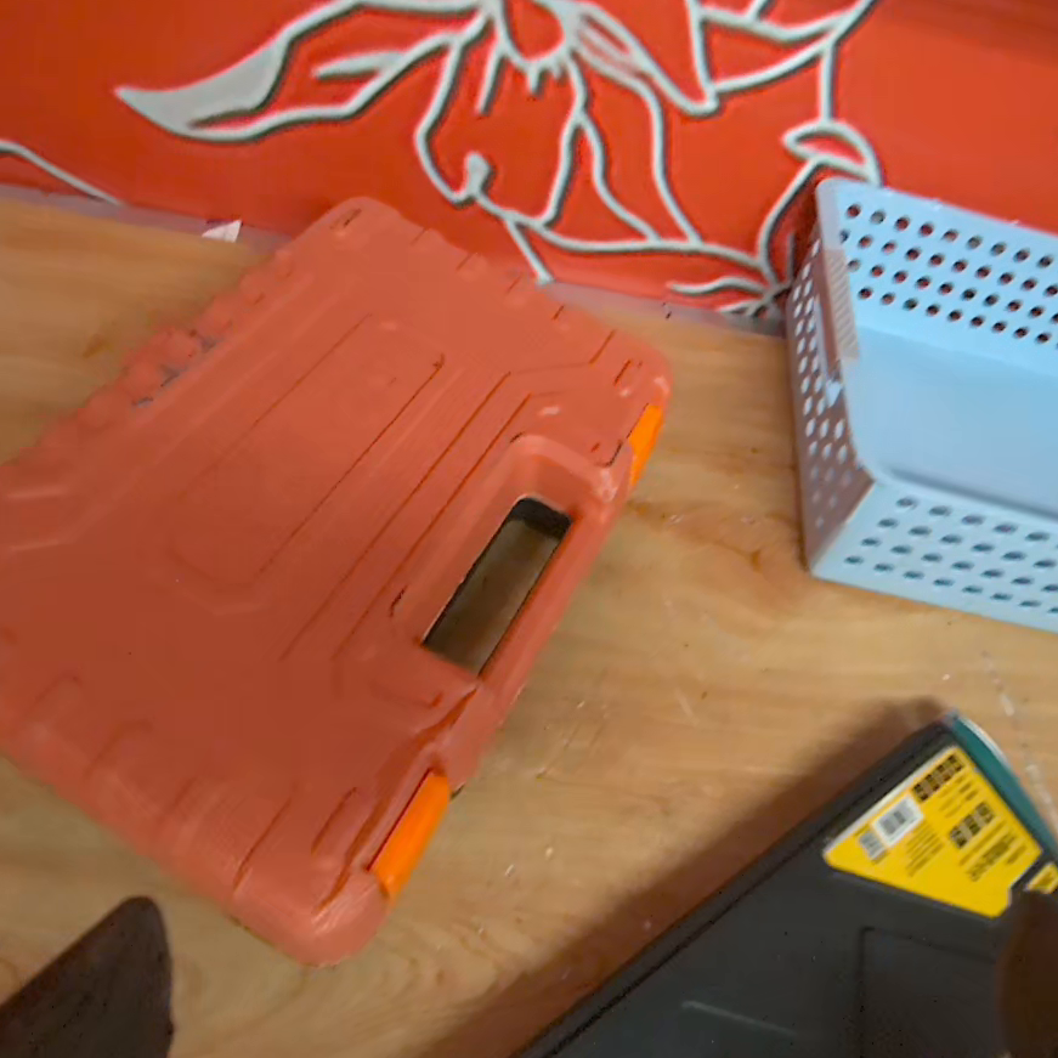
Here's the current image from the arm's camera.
**Question:** Tell me whether the orange tool case near x=179, y=614 is left or right of the white basket near x=1045, y=396 in the image.
**Answer:** left

**Question:** Is the orange tool case near x=179, y=614 wider than 40 cm across? Return a boolean.
**Answer:** false

**Question:** From the camera's point of view, does the white basket near x=1045, y=396 need to move closer or farther to get to the orange tool case near x=179, y=614?
**Answer:** closer

**Question:** To put the white basket near x=1045, y=396 at the orange tool case near x=179, y=614, which way in the frame must it move? Answer with up or down.
**Answer:** down

